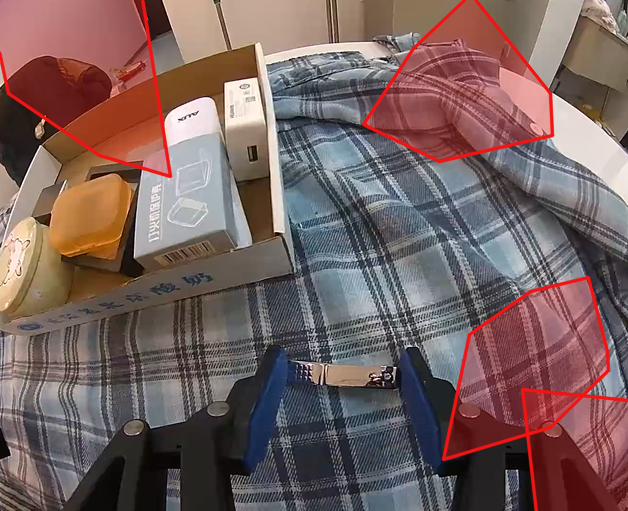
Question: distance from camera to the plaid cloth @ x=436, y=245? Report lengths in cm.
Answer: In this image, the depth of the plaid cloth @ x=436, y=245 is roughly 13.0 centimetres.

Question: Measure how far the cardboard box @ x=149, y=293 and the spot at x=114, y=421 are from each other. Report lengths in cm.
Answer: The segment joining the cardboard box @ x=149, y=293 and the spot at x=114, y=421 has a length of 8.0 centimetres.

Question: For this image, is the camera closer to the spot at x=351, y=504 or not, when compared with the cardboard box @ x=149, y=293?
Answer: yes

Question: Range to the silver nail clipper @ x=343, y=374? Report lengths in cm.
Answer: The range from the camera to the silver nail clipper @ x=343, y=374 is 11.8 centimetres.

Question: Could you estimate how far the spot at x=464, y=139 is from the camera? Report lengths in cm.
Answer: The spot at x=464, y=139 is at a depth of 16.8 centimetres.

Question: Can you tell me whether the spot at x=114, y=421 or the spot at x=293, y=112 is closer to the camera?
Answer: Looking at the spot at x=114, y=421 and the spot at x=293, y=112, what sits nearer the lens is the spot at x=114, y=421.

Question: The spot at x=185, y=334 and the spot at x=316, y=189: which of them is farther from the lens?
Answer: Comparing the spot at x=185, y=334 with the spot at x=316, y=189, the object at greater depth is the spot at x=316, y=189.

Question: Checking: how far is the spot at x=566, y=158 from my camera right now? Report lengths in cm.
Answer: The spot at x=566, y=158 appears at a camera distance of 13.5 centimetres.

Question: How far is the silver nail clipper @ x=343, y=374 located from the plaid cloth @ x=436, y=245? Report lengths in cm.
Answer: From the silver nail clipper @ x=343, y=374 to the plaid cloth @ x=436, y=245 it is 7.2 centimetres.

